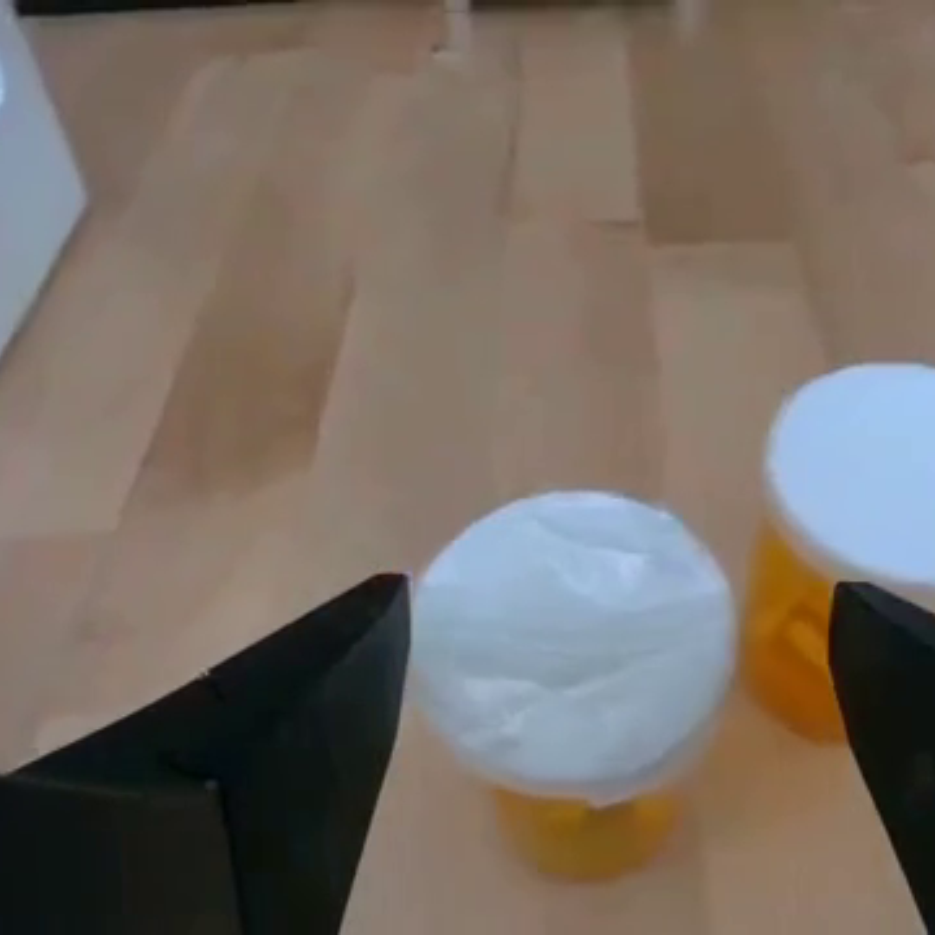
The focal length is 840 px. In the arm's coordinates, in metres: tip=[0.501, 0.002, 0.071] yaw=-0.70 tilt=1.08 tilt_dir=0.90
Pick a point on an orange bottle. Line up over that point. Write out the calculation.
Orange bottle: pixel (577, 660)
Spot straight below the gripper: (623, 622)
Gap right in the picture: about -0.005 m
Gap up in the picture: about -0.006 m
Picture right, in the arm's axes = (cos(yaw), sin(yaw)) = (cos(-0.70), sin(-0.70)) = (0.765, -0.644)
Picture up, in the arm's axes = (-sin(yaw), cos(yaw)) = (0.644, 0.765)
Move = gap right * picture right + gap up * picture up = -0.005 * (0.765, -0.644) + (-0.006) * (0.644, 0.765) = (-0.008, -0.001) m
New position = tip + move = (0.501, 0.002) + (-0.008, -0.001) = (0.493, 0.001) m
Length of the move = sqrt((-0.008)^2 + (-0.001)^2) = 0.008 m
Lined up to begin with (within 0.02 m)? 0.008 < 0.02, so yes
